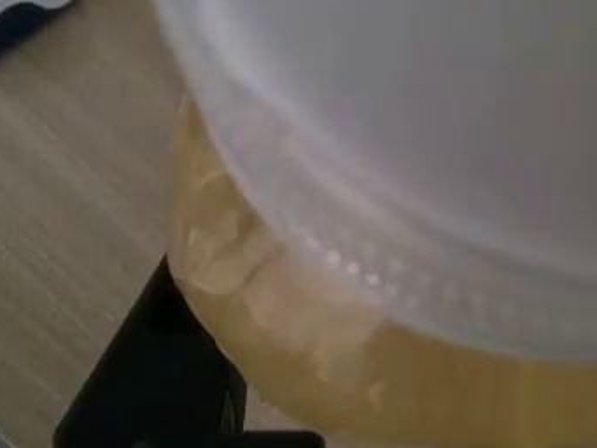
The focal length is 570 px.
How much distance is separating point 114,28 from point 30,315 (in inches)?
8.16

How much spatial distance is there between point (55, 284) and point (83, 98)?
0.418 feet

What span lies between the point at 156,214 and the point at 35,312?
3.47 inches

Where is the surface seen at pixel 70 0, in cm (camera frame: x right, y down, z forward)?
(-15.4, -15.3, 39.5)

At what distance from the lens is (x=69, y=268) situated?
0.359 m

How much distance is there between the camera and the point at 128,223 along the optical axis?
0.373 m

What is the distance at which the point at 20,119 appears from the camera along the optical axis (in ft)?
1.264

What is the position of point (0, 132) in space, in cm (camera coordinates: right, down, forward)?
(-18.9, -6.0, 38.1)

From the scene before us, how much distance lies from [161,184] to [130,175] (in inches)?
0.82

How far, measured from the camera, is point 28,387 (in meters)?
0.337

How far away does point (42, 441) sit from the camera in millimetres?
330

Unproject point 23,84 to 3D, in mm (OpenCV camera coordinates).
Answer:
(-182, -94, 394)

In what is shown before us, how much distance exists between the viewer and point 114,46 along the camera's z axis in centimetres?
41.4

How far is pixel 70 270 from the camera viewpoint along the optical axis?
0.359 metres

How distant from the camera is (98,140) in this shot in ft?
1.275

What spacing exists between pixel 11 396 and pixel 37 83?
0.655ft

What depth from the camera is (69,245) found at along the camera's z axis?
14.30 inches
